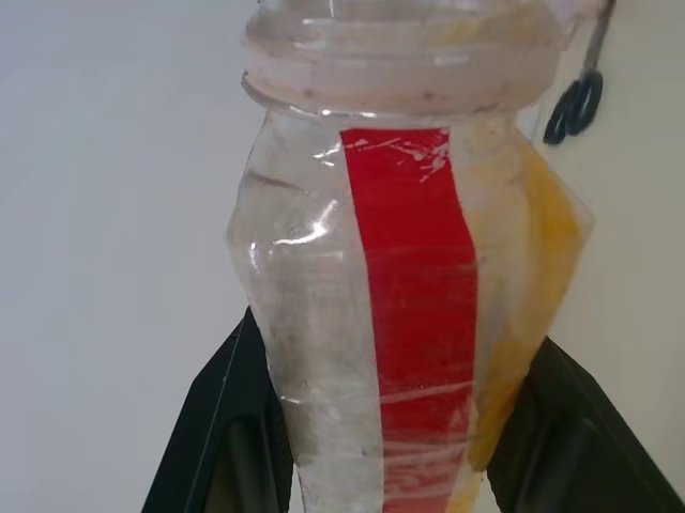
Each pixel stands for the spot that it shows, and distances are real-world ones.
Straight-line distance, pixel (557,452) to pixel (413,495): 25 millimetres.
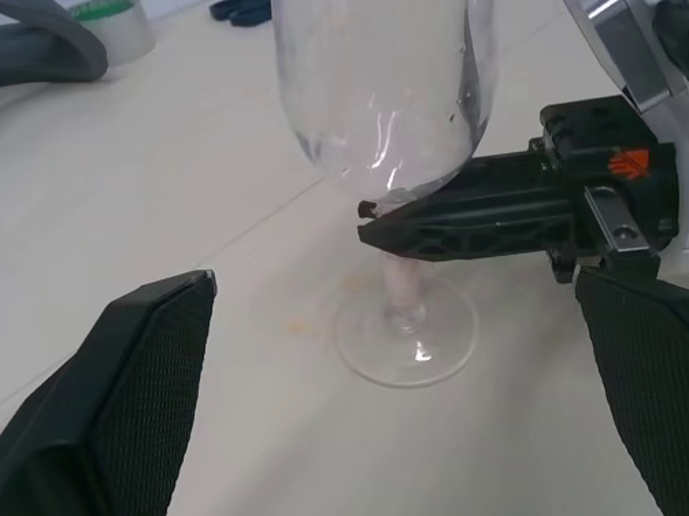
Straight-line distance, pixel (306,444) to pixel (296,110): 133 millimetres.
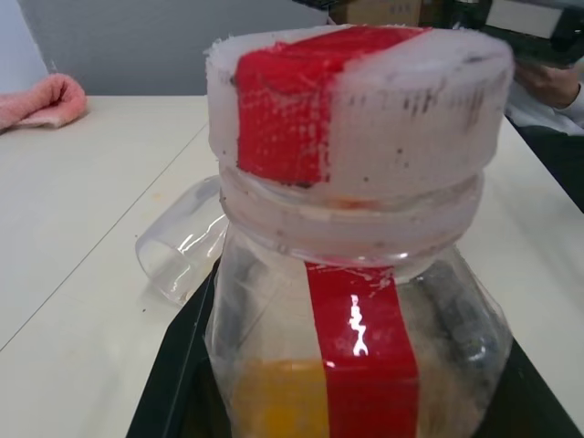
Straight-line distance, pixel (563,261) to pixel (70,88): 667 millimetres.
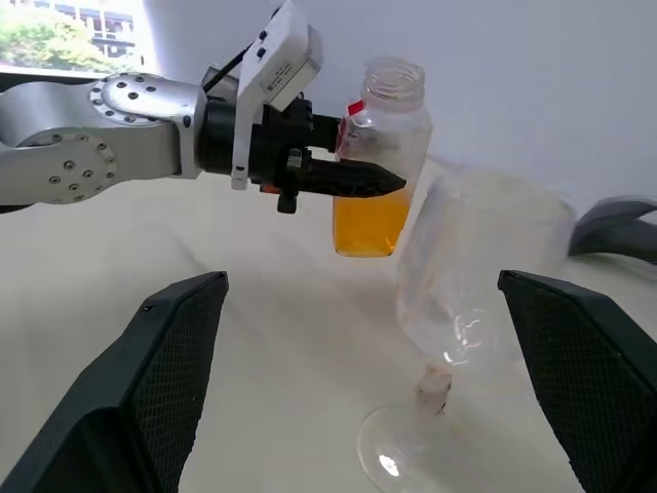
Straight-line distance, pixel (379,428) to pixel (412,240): 139 millimetres.
